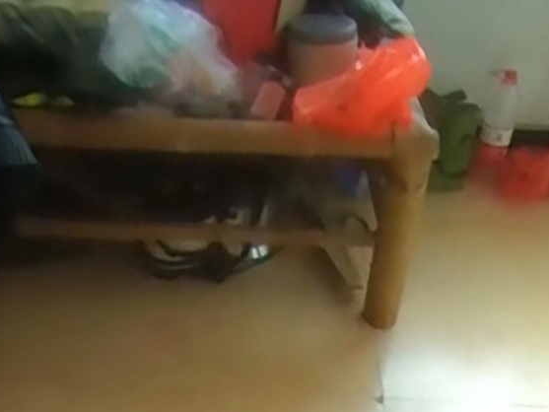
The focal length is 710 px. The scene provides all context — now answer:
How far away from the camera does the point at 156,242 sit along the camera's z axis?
135.8 centimetres

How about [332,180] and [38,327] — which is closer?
[38,327]

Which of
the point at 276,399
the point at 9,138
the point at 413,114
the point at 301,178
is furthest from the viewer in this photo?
the point at 301,178

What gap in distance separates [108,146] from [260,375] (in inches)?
22.60

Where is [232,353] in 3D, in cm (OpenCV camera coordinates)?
(-8.2, 28.6, 138.6)

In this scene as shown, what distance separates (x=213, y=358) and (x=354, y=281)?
35.4 cm

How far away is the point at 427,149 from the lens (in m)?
1.282

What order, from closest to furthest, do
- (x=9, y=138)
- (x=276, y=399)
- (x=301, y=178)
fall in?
(x=9, y=138)
(x=276, y=399)
(x=301, y=178)

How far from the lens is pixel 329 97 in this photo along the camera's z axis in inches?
47.25

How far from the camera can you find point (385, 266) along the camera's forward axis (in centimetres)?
142.4

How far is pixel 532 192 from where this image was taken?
5.957ft

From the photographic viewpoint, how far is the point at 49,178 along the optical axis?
3.443 feet

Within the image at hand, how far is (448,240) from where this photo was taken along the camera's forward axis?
1682mm

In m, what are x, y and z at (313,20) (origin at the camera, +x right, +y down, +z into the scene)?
(0.074, -0.349, 1.343)

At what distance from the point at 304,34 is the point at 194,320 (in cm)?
59.2

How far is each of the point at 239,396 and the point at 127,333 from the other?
24.1 cm

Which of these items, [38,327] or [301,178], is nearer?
[38,327]

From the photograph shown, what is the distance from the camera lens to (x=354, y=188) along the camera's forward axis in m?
1.815

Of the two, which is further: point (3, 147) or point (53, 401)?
point (53, 401)

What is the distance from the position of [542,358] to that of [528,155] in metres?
0.608

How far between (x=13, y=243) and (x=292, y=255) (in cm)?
55.8

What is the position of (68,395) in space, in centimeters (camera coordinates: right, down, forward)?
(-36.2, 33.4, 125.7)

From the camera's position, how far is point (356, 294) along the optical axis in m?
1.526
